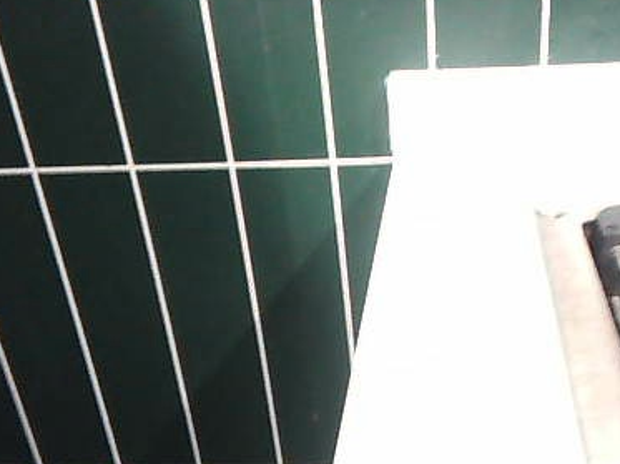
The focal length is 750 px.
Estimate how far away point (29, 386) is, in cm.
68.5
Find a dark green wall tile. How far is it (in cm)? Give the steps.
Position in the image: (107, 286)
Edge pixels: (84, 331), (159, 313)
Apparent size = sqrt((159 - 84)**2 + (331 - 313)**2) = 77 px
True size ~ 7.0 cm
Depth = focal length * true size / apparent size = 750 * 7.0 / 77 = 68.2 cm
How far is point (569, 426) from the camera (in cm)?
27.6
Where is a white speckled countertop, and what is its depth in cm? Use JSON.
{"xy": [471, 419], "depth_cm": 28.2}
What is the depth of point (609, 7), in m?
0.508
